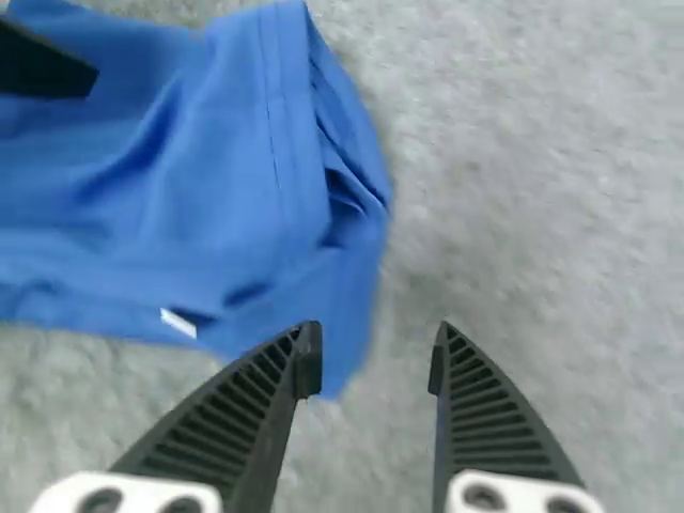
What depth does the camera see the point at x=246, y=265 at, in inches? I'd say 7.6 inches.
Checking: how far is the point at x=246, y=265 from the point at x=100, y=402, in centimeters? Just about 8.2 centimeters.
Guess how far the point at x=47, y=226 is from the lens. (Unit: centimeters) It's 19.0 centimeters away.
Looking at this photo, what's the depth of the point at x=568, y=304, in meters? Around 0.250 meters.
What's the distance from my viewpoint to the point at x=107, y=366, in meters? It's about 0.200 meters away.
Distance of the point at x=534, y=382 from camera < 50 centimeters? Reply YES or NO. YES.
